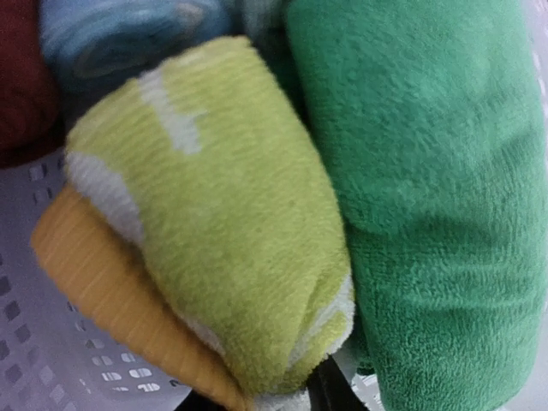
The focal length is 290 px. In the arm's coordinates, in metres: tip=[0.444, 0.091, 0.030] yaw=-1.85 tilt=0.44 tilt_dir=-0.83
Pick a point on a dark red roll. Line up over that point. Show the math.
Dark red roll: at (29, 93)
Going straight down, the gripper lands at: (272, 348)
Gap right in the image ≈ -0.065 m
Gap up in the image ≈ 0.081 m
Image right, in the arm's axes = (cos(yaw), sin(yaw)) = (cos(-1.85), sin(-1.85)) = (-0.276, -0.961)
Image up, in the arm's axes = (-sin(yaw), cos(yaw)) = (0.961, -0.276)
Move = gap right × image right + gap up × image up = -0.065 × (-0.276, -0.961) + 0.081 × (0.961, -0.276) = (0.096, 0.040) m
Target = tip + move = (0.444, 0.091) + (0.096, 0.040) = (0.540, 0.131) m
Distance to move = √(0.096² + 0.040²) = 0.104 m
Already lined up (within 0.02 m)? 0.104 ≥ 0.02, so no
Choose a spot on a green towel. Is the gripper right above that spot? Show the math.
Green towel: at (423, 100)
Going straight down, the gripper lands at: (272, 348)
Gap right in the image ≈ 0.022 m
Gap up in the image ≈ 0.075 m
Image right, in the arm's axes = (cos(yaw), sin(yaw)) = (cos(-1.85), sin(-1.85)) = (-0.276, -0.961)
Image up, in the arm's axes = (-sin(yaw), cos(yaw)) = (0.961, -0.276)
Move = gap right × image right + gap up × image up = 0.022 × (-0.276, -0.961) + 0.075 × (0.961, -0.276) = (0.066, -0.042) m
Target = tip + move = (0.444, 0.091) + (0.066, -0.042) = (0.510, 0.049) m
Distance to move = √(0.066² + (-0.042)²) = 0.078 m
Lined up (within 0.02 m)? 0.078 ≥ 0.02, so no
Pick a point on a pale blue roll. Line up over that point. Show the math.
Pale blue roll: at (98, 43)
Going straight down, the gripper lands at: (272, 348)
Gap right in the image ≈ -0.048 m
Gap up in the image ≈ 0.093 m
Image right, in the arm's axes = (cos(yaw), sin(yaw)) = (cos(-1.85), sin(-1.85)) = (-0.276, -0.961)
Image up, in the arm's axes = (-sin(yaw), cos(yaw)) = (0.961, -0.276)
Move = gap right × image right + gap up × image up = -0.048 × (-0.276, -0.961) + 0.093 × (0.961, -0.276) = (0.103, 0.020) m
Target = tip + move = (0.444, 0.091) + (0.103, 0.020) = (0.547, 0.111) m
Distance to move = √(0.103² + 0.020²) = 0.105 m
Already lined up (within 0.02 m)? 0.105 ≥ 0.02, so no
